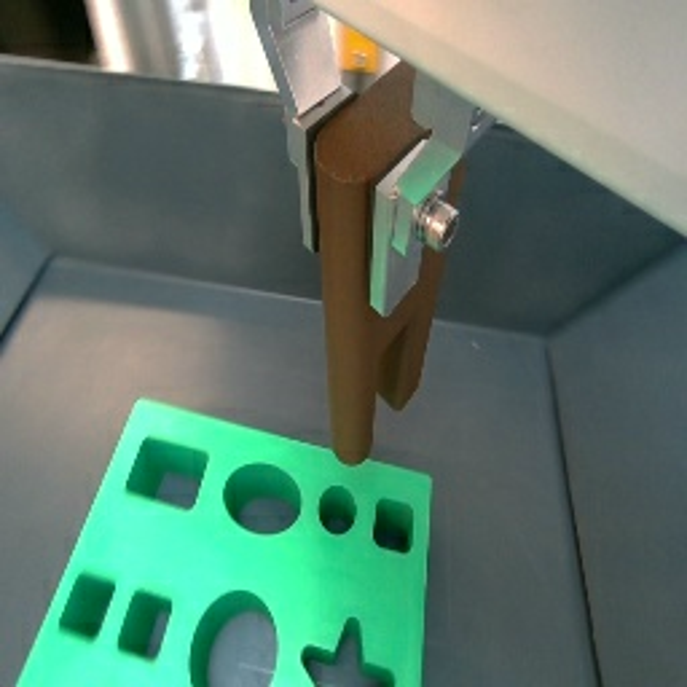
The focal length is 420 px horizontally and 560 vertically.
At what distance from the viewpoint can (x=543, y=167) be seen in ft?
1.11

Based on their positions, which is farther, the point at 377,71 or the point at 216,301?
the point at 216,301

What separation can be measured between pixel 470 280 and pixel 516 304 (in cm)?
5.0

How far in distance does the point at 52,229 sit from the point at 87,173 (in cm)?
8.4

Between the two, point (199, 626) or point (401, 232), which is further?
point (199, 626)

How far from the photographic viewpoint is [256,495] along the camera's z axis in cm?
33.7

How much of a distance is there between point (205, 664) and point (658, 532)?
321 mm

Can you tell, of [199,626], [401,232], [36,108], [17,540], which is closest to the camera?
[401,232]

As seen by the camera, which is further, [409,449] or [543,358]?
[543,358]

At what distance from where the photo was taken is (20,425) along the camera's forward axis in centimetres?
36.8

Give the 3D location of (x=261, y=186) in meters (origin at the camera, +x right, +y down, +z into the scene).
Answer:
(-0.068, -0.109, 0.386)

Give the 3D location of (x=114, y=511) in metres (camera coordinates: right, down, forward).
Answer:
(-0.153, 0.087, 0.287)

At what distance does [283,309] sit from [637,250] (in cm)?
32.6

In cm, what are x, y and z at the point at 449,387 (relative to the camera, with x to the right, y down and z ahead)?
(10.8, 3.2, 40.0)

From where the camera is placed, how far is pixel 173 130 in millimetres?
360

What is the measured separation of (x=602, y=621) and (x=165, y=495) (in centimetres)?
33.9

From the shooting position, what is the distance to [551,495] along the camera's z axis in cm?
35.3

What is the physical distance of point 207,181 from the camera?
38.5cm

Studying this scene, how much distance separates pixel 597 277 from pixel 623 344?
52mm

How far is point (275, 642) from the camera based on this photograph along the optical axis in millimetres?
295

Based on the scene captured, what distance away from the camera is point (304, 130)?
0.13 metres

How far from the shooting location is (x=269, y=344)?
0.42 m

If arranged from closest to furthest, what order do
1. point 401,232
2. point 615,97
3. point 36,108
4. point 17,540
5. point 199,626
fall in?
point 615,97 → point 401,232 → point 199,626 → point 17,540 → point 36,108
